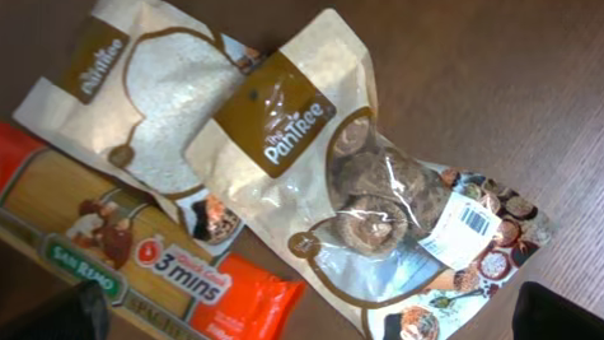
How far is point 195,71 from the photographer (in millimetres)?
336

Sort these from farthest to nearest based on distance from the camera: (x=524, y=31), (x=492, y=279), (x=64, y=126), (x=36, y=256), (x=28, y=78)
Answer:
(x=28, y=78) → (x=64, y=126) → (x=36, y=256) → (x=524, y=31) → (x=492, y=279)

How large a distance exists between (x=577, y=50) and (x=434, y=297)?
0.699 ft

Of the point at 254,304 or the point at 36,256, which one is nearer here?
the point at 254,304

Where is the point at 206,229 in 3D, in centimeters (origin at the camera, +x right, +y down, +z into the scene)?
(-7.2, 4.5, 31.7)

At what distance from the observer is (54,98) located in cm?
36.0

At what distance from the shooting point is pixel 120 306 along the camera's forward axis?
0.311 meters

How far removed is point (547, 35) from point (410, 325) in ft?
0.790

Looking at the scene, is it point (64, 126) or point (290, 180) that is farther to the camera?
point (64, 126)

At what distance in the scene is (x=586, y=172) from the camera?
291 millimetres

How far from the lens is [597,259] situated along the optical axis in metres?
0.285

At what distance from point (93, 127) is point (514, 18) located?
1.154ft

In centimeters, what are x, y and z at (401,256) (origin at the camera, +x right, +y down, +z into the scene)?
(7.1, 6.2, 29.7)

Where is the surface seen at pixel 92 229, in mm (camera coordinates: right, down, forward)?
(-159, 45, 318)

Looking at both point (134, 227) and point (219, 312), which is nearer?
point (219, 312)

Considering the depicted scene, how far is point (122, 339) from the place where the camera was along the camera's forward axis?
340mm

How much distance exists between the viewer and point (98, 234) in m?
0.316

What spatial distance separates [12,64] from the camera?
38.8 centimetres

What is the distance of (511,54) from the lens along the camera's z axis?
30.8 centimetres

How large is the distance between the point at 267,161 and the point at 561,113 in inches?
8.64

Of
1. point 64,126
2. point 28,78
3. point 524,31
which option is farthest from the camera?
point 28,78

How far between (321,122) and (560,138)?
0.177 metres

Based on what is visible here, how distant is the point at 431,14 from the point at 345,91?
10.6 cm
